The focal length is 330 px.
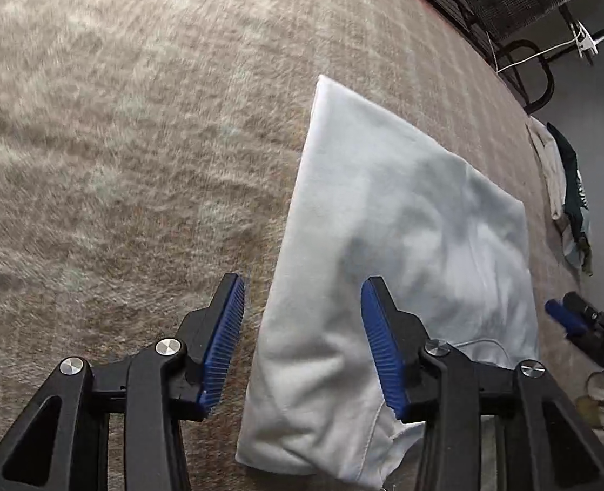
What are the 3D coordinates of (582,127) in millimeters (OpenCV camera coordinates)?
(1187, -442, 961)

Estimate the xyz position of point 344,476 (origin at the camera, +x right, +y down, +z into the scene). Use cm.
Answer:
(2.0, 10.8, 12.7)

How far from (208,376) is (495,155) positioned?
354mm

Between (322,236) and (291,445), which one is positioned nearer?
(291,445)

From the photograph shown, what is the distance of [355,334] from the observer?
0.501 ft

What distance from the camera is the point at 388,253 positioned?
0.178m

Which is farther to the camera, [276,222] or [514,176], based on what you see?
[514,176]

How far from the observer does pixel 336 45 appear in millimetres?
204

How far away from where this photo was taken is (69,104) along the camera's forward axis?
4.31 inches

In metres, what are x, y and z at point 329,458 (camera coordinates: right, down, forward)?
(0.012, 0.097, 0.128)

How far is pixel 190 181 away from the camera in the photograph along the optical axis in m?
0.135

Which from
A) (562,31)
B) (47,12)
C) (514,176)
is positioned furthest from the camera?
(562,31)

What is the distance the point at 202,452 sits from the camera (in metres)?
0.115

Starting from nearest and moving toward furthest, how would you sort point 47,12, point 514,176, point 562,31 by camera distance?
point 47,12 < point 514,176 < point 562,31

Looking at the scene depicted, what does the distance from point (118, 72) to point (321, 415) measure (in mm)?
181

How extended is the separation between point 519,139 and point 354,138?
1.254 ft

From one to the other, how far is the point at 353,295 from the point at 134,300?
0.320 ft

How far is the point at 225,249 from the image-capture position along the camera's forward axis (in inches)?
5.44

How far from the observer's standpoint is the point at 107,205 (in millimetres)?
115

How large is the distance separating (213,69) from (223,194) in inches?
2.70

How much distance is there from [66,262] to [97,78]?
0.276ft

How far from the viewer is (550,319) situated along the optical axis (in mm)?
340

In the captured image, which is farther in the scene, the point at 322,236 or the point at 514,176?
the point at 514,176
